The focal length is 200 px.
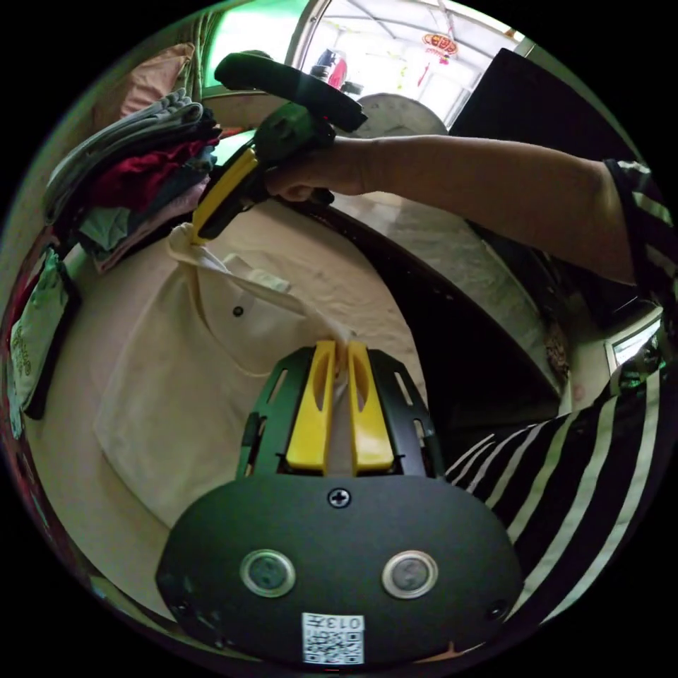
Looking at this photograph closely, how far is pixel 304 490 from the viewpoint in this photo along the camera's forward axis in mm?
46

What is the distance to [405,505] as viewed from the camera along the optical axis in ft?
0.137

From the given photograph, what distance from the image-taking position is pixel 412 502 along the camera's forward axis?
1.66 inches

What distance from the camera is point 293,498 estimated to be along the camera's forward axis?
4.4 cm

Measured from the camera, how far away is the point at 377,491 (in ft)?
0.150

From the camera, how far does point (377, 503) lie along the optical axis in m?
0.043
